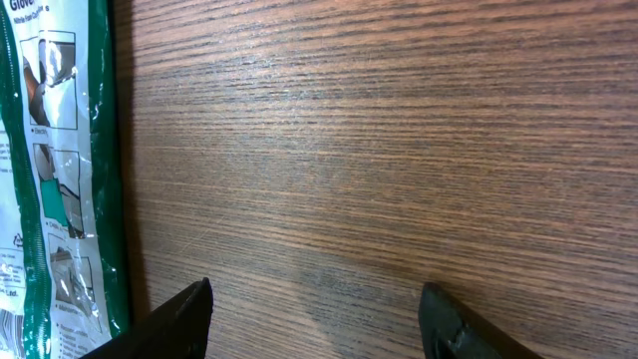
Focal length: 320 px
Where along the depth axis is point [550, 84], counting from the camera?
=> 77 millimeters, roughly.
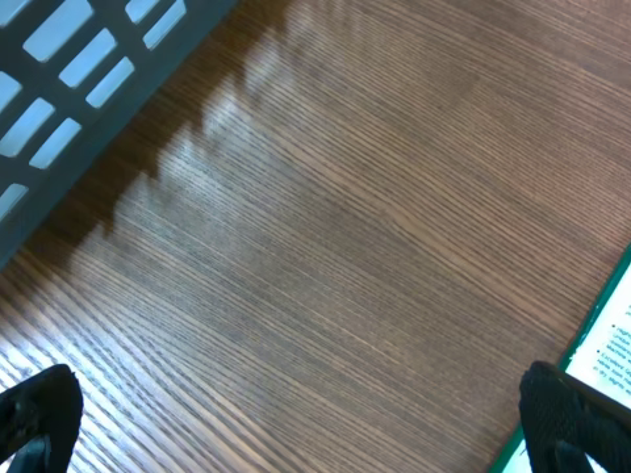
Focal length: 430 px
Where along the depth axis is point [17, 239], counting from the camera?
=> 223 millimeters, roughly.
